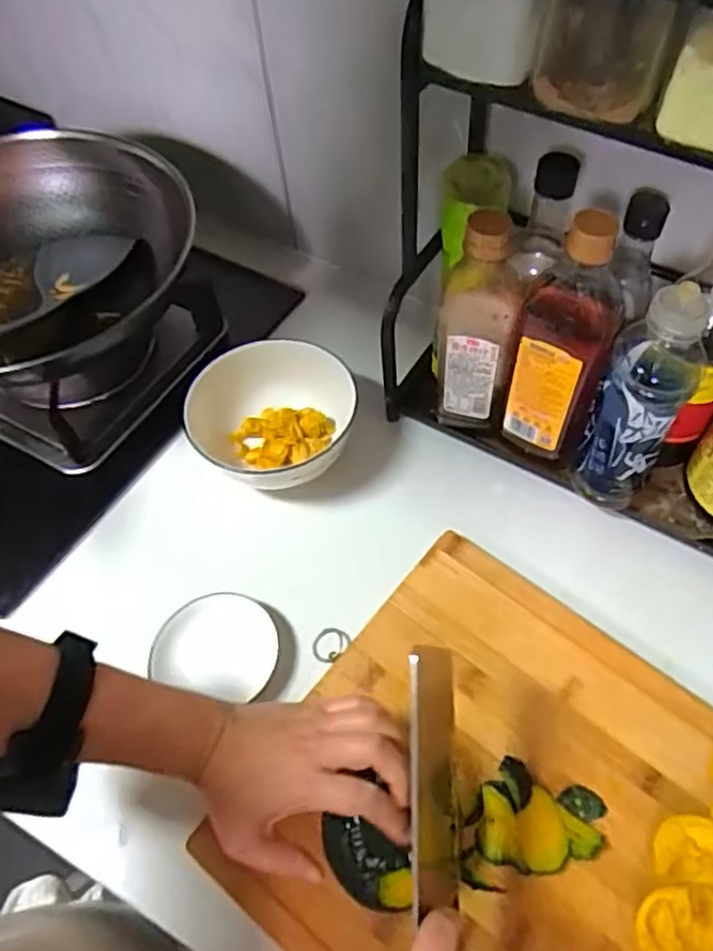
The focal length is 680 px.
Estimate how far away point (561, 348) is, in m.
0.526
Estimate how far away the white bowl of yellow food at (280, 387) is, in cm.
64.6
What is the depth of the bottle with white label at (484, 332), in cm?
58.0
